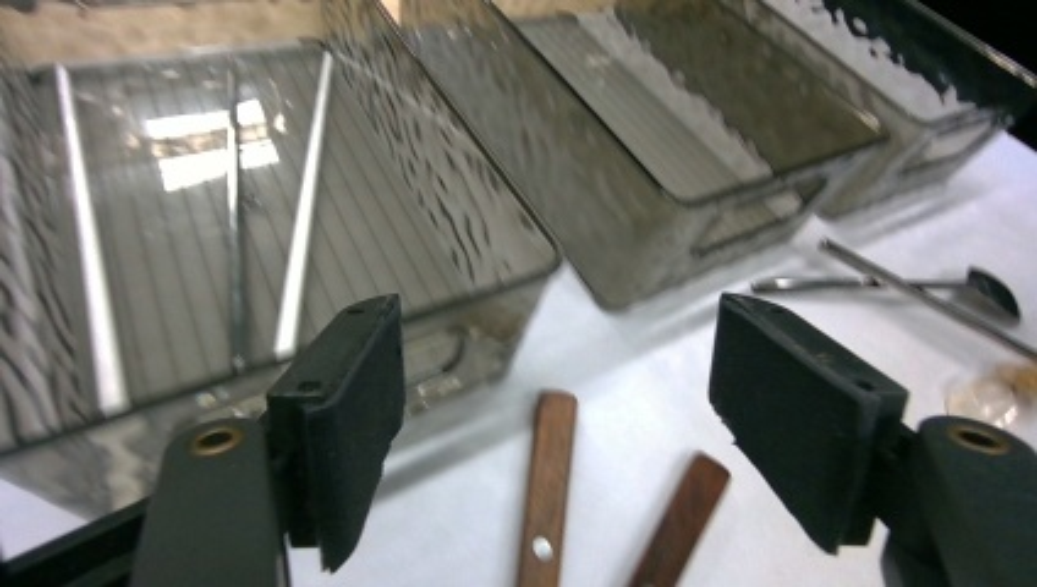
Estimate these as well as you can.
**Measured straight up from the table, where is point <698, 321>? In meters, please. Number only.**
0.000

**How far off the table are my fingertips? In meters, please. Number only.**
0.108

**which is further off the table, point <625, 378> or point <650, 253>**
point <650, 253>

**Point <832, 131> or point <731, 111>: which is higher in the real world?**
point <832, 131>

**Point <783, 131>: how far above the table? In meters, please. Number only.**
0.044

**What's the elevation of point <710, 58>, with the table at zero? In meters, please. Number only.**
0.047

